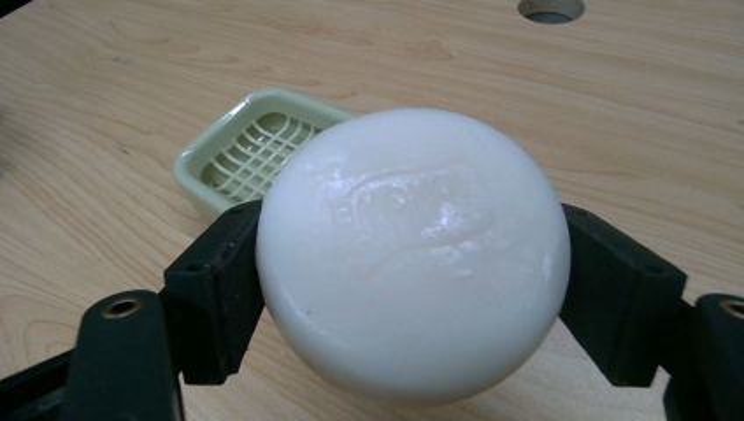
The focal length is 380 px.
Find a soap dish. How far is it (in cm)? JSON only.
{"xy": [228, 164], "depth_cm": 22.4}
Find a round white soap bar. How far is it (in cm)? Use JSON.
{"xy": [414, 253], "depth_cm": 7.2}
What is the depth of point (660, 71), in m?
0.245
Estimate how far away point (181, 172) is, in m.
0.202
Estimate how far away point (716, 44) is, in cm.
25.2
